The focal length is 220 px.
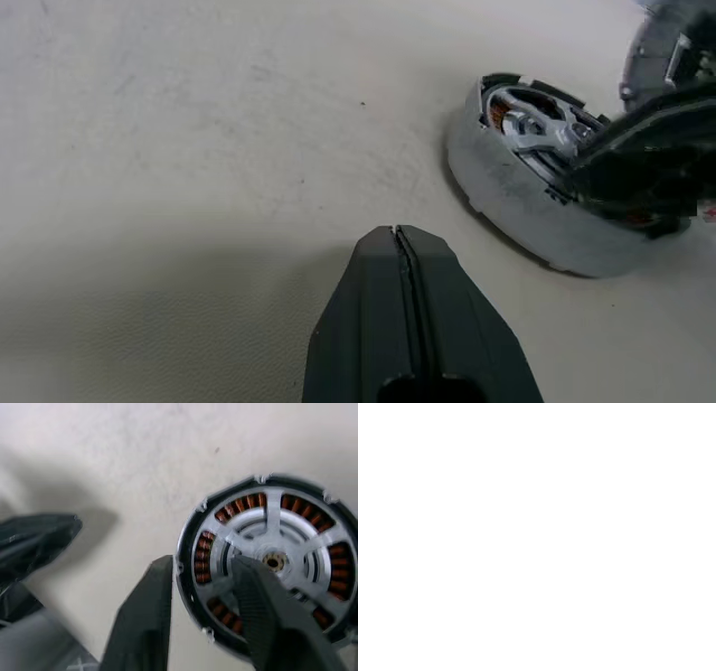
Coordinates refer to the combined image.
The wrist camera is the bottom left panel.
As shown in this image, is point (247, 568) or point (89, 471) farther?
point (89, 471)

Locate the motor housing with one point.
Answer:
(268,563)

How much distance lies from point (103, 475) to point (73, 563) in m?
0.07

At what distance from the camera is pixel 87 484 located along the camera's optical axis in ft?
0.52

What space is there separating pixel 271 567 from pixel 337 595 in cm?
2.8

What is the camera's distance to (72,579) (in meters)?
0.15

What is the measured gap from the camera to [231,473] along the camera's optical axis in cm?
14.3

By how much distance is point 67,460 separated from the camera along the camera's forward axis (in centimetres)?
16.5

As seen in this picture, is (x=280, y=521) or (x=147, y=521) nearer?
(x=280, y=521)

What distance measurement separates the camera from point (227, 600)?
102 mm

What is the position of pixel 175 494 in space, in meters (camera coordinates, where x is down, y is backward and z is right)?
(-0.028, -0.147, 0.000)

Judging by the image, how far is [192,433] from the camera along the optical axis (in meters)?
0.15

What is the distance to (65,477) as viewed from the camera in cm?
16.3

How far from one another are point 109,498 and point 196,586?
90mm

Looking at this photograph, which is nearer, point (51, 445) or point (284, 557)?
point (284, 557)

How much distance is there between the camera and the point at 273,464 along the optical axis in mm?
139

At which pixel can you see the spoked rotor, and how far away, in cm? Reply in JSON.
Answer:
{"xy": [280, 542], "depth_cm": 9.8}

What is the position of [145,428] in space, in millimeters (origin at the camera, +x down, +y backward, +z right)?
(-78, -158, -22)

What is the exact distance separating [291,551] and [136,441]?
0.12 m
